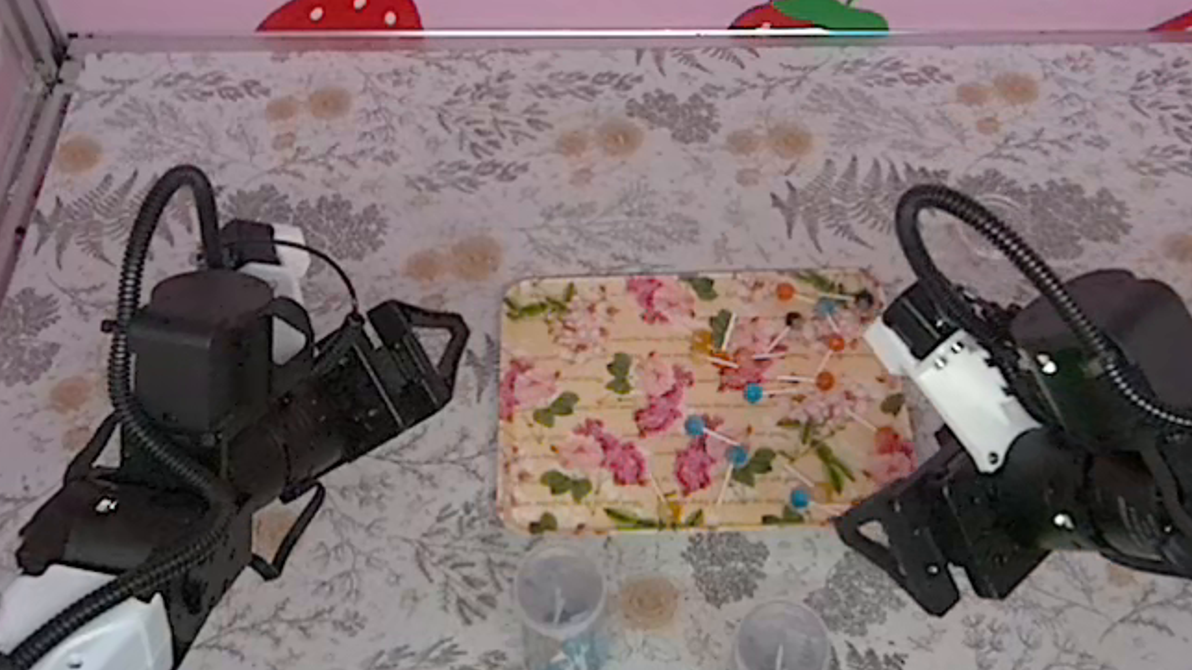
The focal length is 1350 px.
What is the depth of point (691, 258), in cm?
109.2
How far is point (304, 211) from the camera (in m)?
1.12
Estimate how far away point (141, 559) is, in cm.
56.8
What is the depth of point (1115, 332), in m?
0.54
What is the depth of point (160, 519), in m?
0.59
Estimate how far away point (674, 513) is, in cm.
94.1
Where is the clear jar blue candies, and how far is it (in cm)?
(567, 622), 79.4 cm
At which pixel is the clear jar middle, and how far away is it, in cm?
(783, 648), 91.4 cm
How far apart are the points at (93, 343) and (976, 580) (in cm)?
70.1
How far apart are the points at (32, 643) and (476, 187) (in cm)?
65.0
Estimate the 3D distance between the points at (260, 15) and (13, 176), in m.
0.26
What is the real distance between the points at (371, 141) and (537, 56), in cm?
17.4
